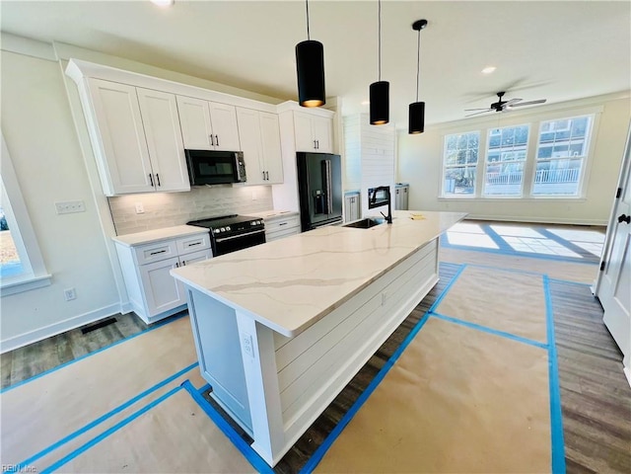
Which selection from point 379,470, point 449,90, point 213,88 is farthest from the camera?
point 449,90

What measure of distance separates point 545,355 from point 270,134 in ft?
12.5

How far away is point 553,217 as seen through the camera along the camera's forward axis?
593 cm

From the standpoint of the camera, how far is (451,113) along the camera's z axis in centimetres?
577

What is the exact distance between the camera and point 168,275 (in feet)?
8.54

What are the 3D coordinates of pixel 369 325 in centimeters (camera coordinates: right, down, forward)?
(42, 69, 198)

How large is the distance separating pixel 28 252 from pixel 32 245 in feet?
0.22

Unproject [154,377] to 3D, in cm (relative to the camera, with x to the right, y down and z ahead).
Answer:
(-121, 106, 191)

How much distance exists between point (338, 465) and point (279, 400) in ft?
1.47

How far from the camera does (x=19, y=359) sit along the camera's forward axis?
7.16ft

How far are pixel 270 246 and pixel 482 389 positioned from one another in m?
1.76

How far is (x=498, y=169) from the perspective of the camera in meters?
6.45

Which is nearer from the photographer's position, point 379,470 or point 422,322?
point 379,470

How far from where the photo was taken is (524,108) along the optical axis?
562 centimetres

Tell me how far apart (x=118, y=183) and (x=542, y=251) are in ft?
19.7

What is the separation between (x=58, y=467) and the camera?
132 centimetres

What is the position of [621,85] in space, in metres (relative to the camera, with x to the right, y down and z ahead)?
(5.34, -2.64, 4.41)

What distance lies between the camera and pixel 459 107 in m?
5.29

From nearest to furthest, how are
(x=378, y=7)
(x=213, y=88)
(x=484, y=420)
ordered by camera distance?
(x=484, y=420), (x=378, y=7), (x=213, y=88)

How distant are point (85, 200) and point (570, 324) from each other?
15.9 ft

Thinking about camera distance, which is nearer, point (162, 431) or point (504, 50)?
point (162, 431)

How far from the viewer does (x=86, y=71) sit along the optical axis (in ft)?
7.18

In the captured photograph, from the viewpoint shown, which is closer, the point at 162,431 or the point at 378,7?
the point at 162,431
